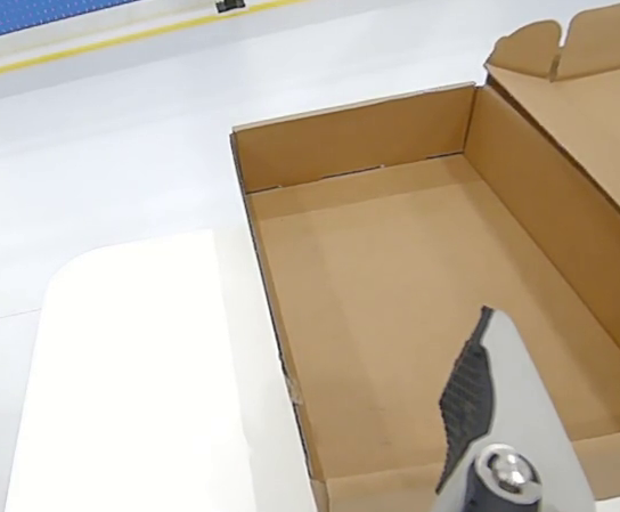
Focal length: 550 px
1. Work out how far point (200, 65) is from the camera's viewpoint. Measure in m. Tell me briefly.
About 2.24 m.
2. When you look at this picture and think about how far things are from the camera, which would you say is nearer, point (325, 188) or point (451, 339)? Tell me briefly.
Point (451, 339), by the look of it.
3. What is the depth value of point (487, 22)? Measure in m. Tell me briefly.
It's 2.31 m away.
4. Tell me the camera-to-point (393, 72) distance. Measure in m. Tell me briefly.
Somewhere near 2.08 m.
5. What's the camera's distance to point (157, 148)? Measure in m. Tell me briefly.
Looks like 1.83 m.
